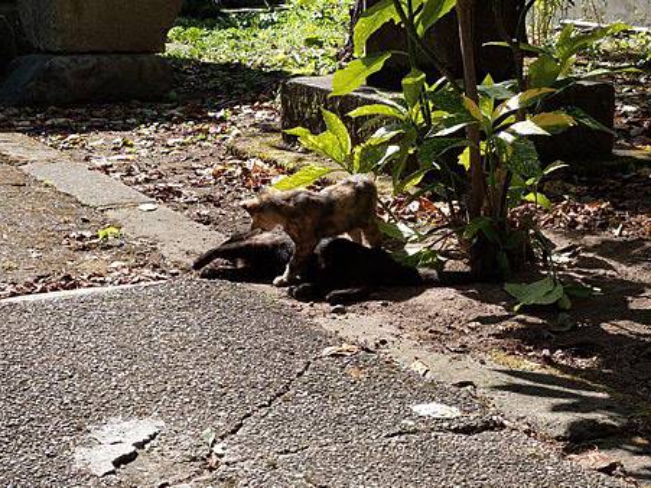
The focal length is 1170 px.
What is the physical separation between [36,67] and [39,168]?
2.54 m

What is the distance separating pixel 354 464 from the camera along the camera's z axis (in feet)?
8.73

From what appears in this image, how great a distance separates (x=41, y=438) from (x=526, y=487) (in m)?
1.15

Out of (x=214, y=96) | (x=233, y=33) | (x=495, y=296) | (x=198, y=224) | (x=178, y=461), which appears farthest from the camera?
(x=233, y=33)

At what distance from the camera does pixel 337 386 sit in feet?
10.2

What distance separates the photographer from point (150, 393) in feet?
10.0

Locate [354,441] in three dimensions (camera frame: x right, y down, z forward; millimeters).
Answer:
(69, 468, 2776)

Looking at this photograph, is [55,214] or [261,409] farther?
[55,214]

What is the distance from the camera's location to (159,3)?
28.1 feet

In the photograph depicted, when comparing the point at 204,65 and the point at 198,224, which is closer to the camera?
the point at 198,224

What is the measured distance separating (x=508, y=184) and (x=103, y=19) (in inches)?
206

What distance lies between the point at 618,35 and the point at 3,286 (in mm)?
8033

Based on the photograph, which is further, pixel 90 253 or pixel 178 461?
pixel 90 253

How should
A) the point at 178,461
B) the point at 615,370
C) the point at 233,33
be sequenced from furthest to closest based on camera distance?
1. the point at 233,33
2. the point at 615,370
3. the point at 178,461

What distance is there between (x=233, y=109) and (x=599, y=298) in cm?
477

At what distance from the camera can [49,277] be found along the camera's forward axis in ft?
13.7

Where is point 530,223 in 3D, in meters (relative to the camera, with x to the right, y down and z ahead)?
(0.71, -0.07, 4.04)

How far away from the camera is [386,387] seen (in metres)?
3.09

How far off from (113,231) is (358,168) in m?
1.21

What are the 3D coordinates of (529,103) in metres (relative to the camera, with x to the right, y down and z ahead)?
(0.63, -0.44, 3.64)

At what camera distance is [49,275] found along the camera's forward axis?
420cm

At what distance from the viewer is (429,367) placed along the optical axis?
127 inches

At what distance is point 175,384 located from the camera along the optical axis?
3.11 metres
